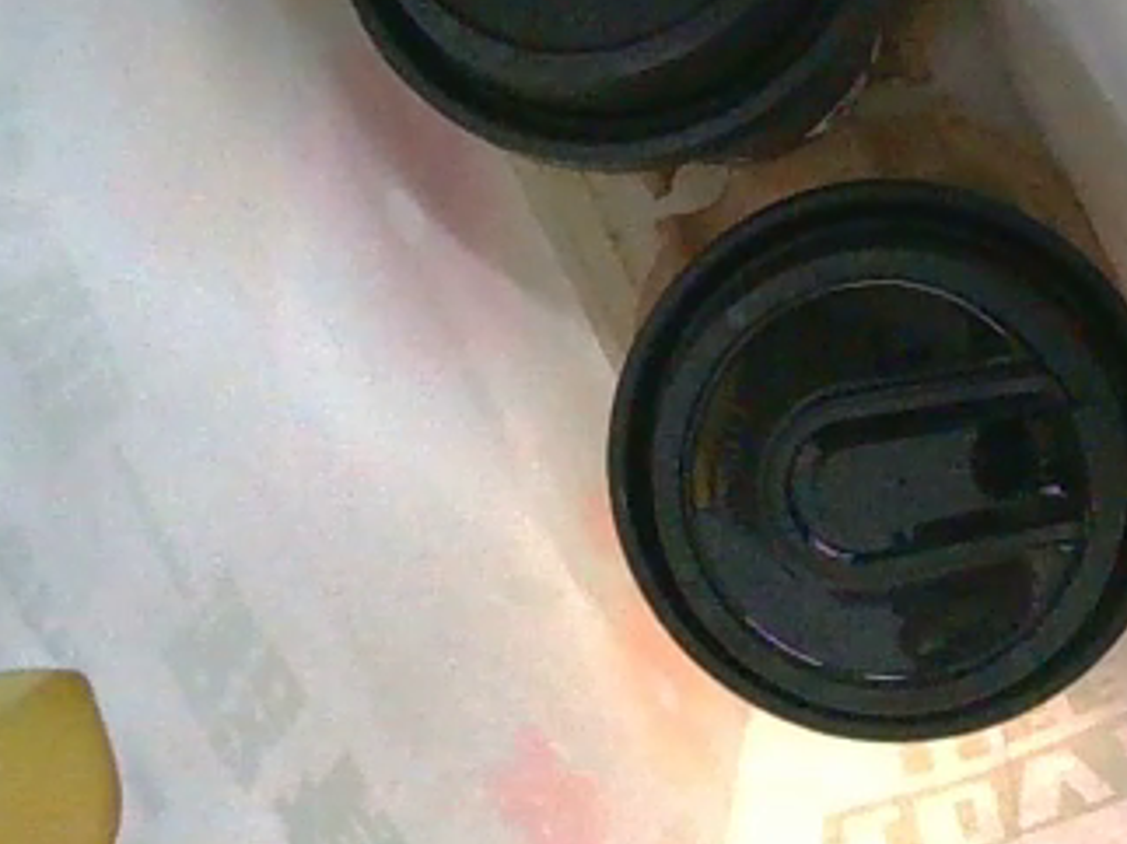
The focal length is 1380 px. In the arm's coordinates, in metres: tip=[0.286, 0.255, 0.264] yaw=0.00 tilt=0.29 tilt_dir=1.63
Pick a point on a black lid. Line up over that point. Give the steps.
Black lid: pixel (894, 443)
Spot straight below the gripper: (801, 333)
Gap right in the image: about 0.013 m
Gap up in the image: about -0.016 m
Image right, in the arm's axes = (cos(yaw), sin(yaw)) = (cos(0.00), sin(0.00)) = (1.000, 0.000)
Image up, in the arm's axes = (-sin(yaw), cos(yaw)) = (0.000, 1.000)
Move = gap right * image right + gap up * image up = 0.013 * (1.000, 0.000) + (-0.016) * (0.000, 1.000) = (0.013, -0.016) m
Goal = tip + move = (0.286, 0.255) + (0.013, -0.016) = (0.299, 0.239) m
Length of the move = sqrt(0.013^2 + (-0.016)^2) = 0.021 m
Lined up before moving (within 0.02 m)? 0.021 >= 0.02, so no
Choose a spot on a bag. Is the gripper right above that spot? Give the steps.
Bag: pixel (103, 337)
Spot straight below the gripper: (801, 333)
Gap right in the image: about -0.078 m
Gap up in the image: about 0.013 m
Image right, in the arm's axes = (cos(yaw), sin(yaw)) = (cos(0.00), sin(0.00)) = (1.000, 0.000)
Image up, in the arm's axes = (-sin(yaw), cos(yaw)) = (0.000, 1.000)
Move = gap right * image right + gap up * image up = -0.078 * (1.000, 0.000) + 0.013 * (0.000, 1.000) = (-0.078, 0.013) m
Goal = tip + move = (0.286, 0.255) + (-0.078, 0.013) = (0.208, 0.268) m
Length of the move = sqrt((-0.078)^2 + 0.013^2) = 0.079 m
Lined up (within 0.02 m)? 0.079 >= 0.02, so no
